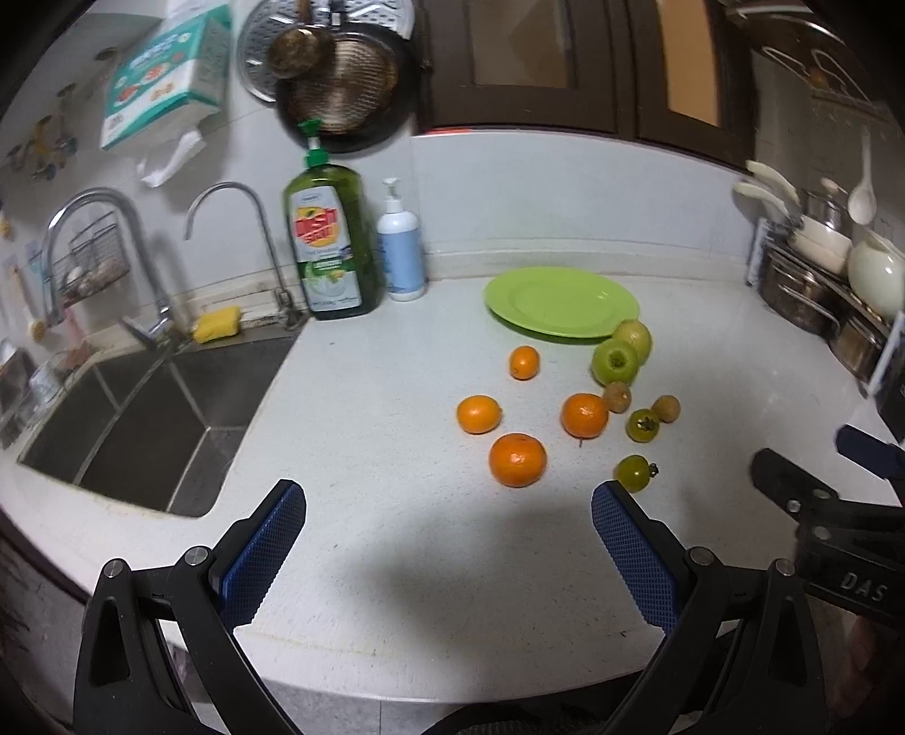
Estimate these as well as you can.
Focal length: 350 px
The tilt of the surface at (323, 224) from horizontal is 89°.
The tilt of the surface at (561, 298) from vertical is 89°.
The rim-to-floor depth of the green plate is 0.6 inches.
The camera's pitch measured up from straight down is 54°.
